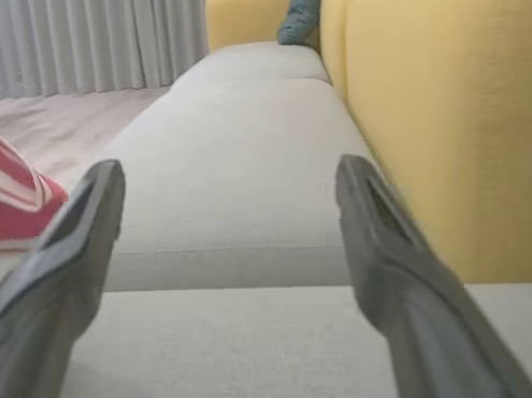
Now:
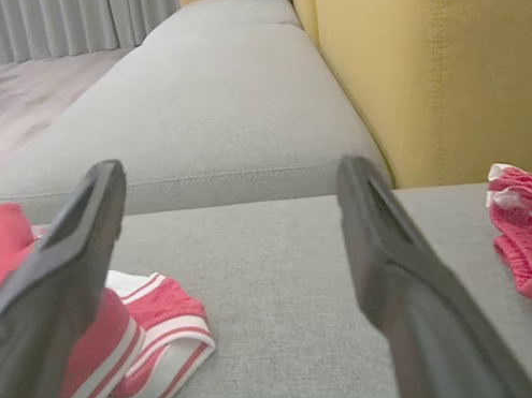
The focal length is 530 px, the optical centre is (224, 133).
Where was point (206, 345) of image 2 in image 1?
out of view
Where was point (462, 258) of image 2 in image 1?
hidden
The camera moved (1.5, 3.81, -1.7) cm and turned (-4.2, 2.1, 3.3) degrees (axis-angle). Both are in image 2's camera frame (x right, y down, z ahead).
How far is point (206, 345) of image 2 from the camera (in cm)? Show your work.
Same point in image 1: out of view, so can't triangulate
Depth by eye ≈ 30.4 cm
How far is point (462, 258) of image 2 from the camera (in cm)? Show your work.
Same point in image 1: hidden, so can't triangulate
Depth by eye ≈ 36.0 cm
